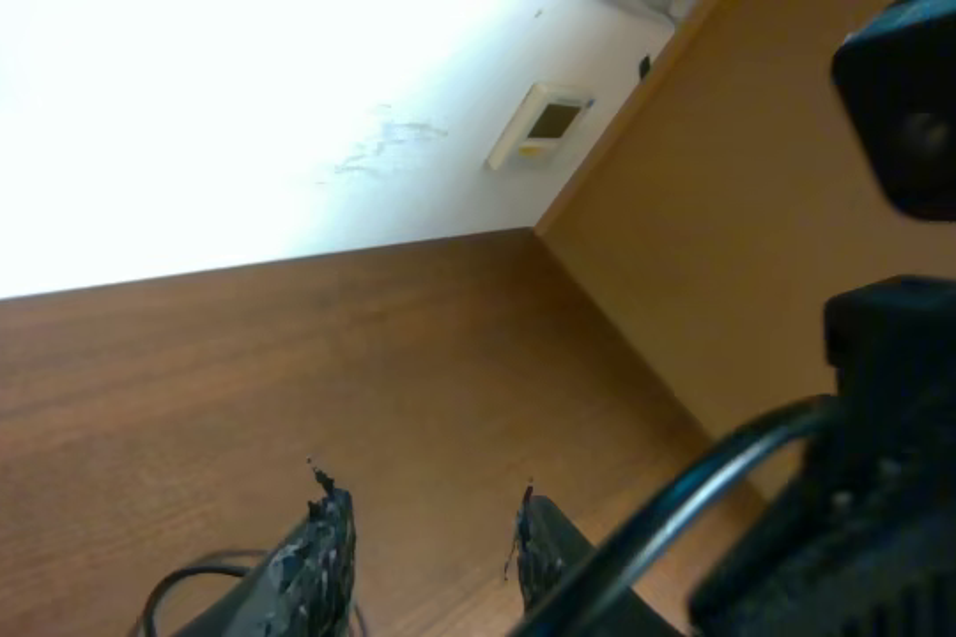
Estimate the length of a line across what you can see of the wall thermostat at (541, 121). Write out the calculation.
Physical size ~ 11.9 cm
Edge pixels: (510, 163), (568, 87)
Size in the image = sqrt((568 - 510)**2 + (163 - 87)**2) = 96 px
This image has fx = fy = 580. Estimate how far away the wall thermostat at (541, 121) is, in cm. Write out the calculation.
Depth = focal length * physical size / size in the image = 580 * 11.9 / 96 = 71.9 cm
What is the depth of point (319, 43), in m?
0.467
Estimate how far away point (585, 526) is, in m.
0.619
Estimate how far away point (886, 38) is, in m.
0.097
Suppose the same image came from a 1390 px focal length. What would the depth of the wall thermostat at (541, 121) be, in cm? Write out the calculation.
Depth = focal length * physical size / size in the image = 1390 * 11.9 / 96 = 172.3 cm
